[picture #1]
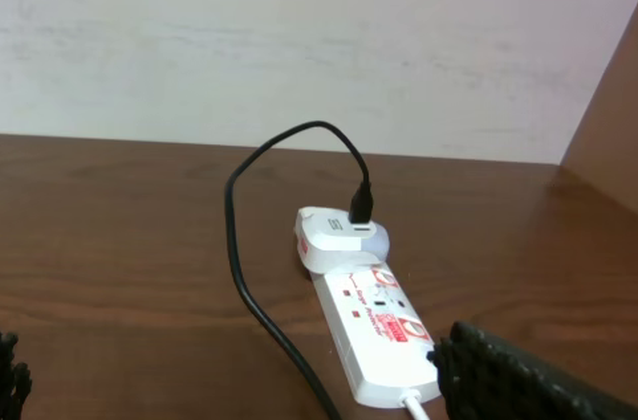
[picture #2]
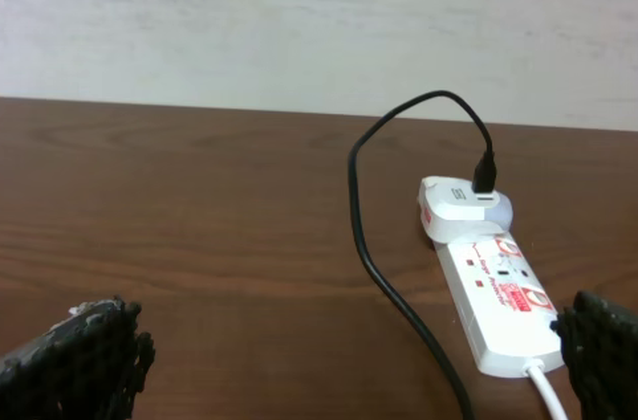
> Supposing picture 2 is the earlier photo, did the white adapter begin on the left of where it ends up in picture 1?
No.
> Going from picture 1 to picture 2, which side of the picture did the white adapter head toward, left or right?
Right.
